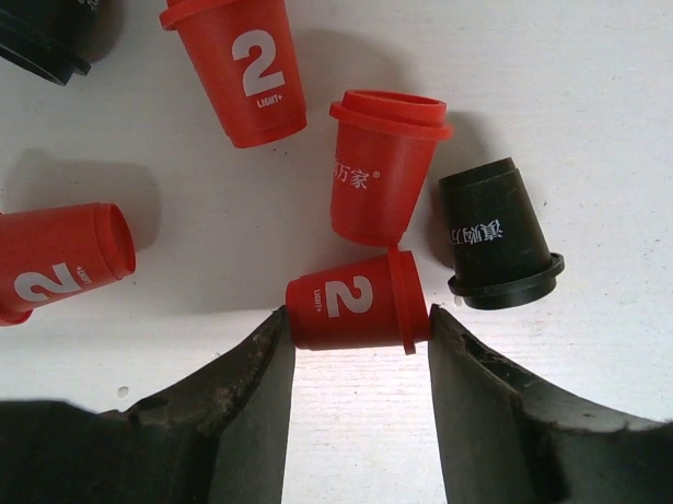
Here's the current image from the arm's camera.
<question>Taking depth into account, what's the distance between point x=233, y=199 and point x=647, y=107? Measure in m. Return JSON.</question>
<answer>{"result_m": 0.148}</answer>
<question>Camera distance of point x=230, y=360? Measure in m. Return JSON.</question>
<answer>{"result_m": 0.101}</answer>
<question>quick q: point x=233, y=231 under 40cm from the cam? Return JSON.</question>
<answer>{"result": true}</answer>
